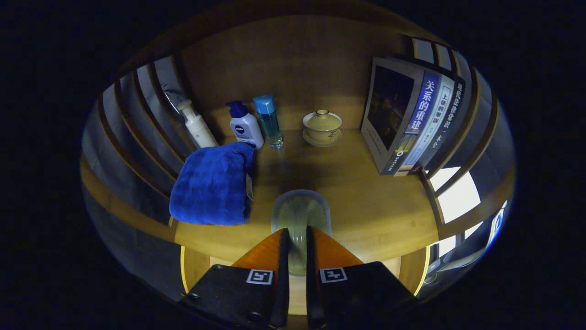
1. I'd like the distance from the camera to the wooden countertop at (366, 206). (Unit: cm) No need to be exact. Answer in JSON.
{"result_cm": 22}
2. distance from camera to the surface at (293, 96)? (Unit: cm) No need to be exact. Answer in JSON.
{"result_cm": 28}
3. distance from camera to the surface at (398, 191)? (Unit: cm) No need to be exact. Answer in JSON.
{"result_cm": 23}
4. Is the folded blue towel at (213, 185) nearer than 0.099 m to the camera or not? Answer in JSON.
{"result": false}
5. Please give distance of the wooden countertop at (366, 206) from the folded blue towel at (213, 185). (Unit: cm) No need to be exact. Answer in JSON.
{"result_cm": 25}
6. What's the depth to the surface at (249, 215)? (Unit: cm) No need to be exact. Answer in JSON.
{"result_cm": 22}
